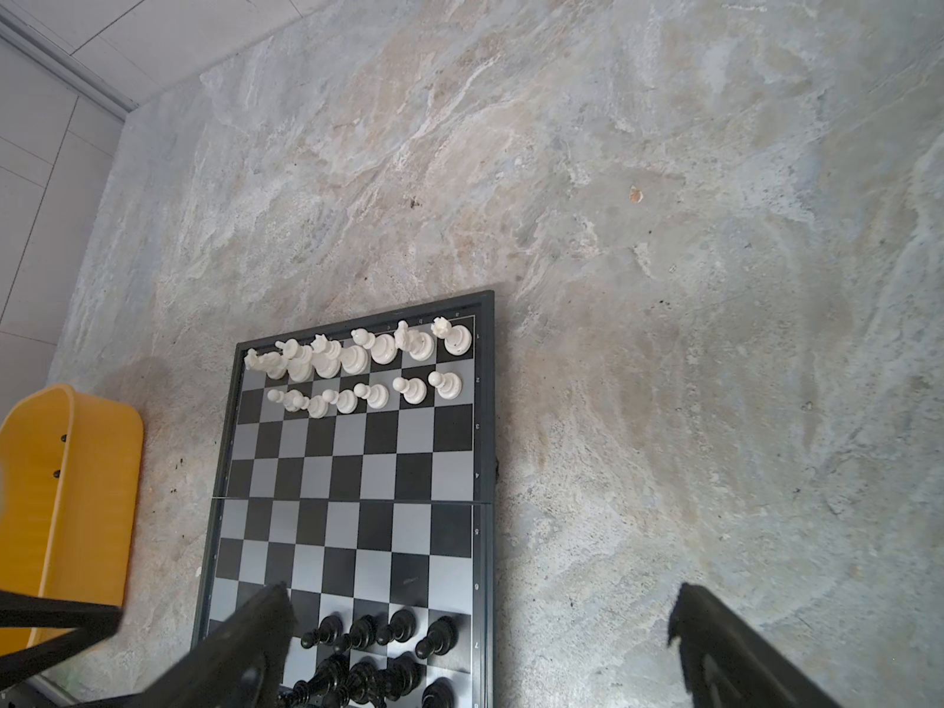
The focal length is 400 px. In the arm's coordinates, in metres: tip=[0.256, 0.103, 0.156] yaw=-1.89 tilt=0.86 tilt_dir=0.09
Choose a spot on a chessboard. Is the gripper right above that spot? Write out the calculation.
Chessboard: pixel (353, 510)
Where the gripper would land: (587, 552)
Offset right in the image: about -0.149 m
Offset up in the image: about 0.023 m
Image right, in the arm's axes = (cos(yaw), sin(yaw)) = (cos(-1.89), sin(-1.89)) = (-0.314, -0.949)
Image up, in the arm's axes = (-sin(yaw), cos(yaw)) = (0.949, -0.314)
Move = offset right * image right + offset up * image up = -0.149 * (-0.314, -0.949) + 0.023 * (0.949, -0.314) = (0.069, 0.134) m
New position = tip + move = (0.256, 0.103) + (0.069, 0.134) = (0.325, 0.237) m
Distance to move = sqrt(0.069^2 + 0.134^2) = 0.151 m
Lined up (within 0.02 m)? 0.151 >= 0.02, so no
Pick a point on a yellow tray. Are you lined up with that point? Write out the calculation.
Yellow tray: pixel (53, 549)
Where the gripper would land: (587, 552)
Offset right in the image: about -0.428 m
Offset up in the image: about -0.002 m
Image right, in the arm's axes = (cos(yaw), sin(yaw)) = (cos(-1.89), sin(-1.89)) = (-0.314, -0.949)
Image up, in the arm's axes = (-sin(yaw), cos(yaw)) = (0.949, -0.314)
Move = offset right * image right + offset up * image up = -0.428 * (-0.314, -0.949) + (-0.002) * (0.949, -0.314) = (0.132, 0.407) m
New position = tip + move = (0.256, 0.103) + (0.132, 0.407) = (0.388, 0.510) m
Distance to move = sqrt(0.132^2 + 0.407^2) = 0.428 m
Lined up (within 0.02 m)? 0.428 >= 0.02, so no
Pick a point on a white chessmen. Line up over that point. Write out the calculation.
White chessmen: pixel (459, 337)
Where the gripper would land: (587, 552)
Offset right in the image: about -0.064 m
Offset up in the image: about 0.119 m
Image right, in the arm's axes = (cos(yaw), sin(yaw)) = (cos(-1.89), sin(-1.89)) = (-0.314, -0.949)
Image up, in the arm's axes = (-sin(yaw), cos(yaw)) = (0.949, -0.314)
Move = offset right * image right + offset up * image up = -0.064 * (-0.314, -0.949) + 0.119 * (0.949, -0.314) = (0.133, 0.023) m
New position = tip + move = (0.256, 0.103) + (0.133, 0.023) = (0.389, 0.126) m
Distance to move = sqrt(0.133^2 + 0.023^2) = 0.135 m
Lined up before the move (within 0.02 m)? 0.135 >= 0.02, so no
